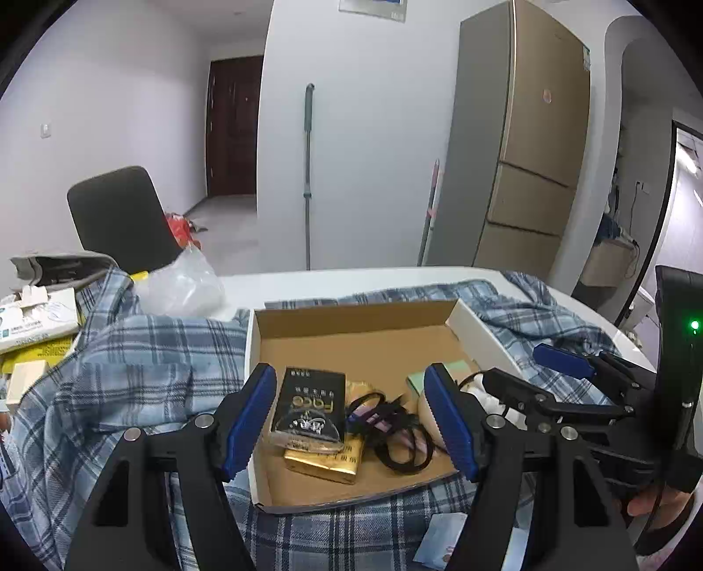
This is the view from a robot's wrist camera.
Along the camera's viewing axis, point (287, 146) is 110.4 centimetres out.
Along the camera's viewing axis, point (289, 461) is 15.9 centimetres out.
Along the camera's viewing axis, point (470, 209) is 105.9 centimetres out.
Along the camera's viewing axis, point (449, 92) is 102.4 centimetres out.
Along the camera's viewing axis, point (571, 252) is 119.1 centimetres out.
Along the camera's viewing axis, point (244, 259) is 203.1 centimetres out.
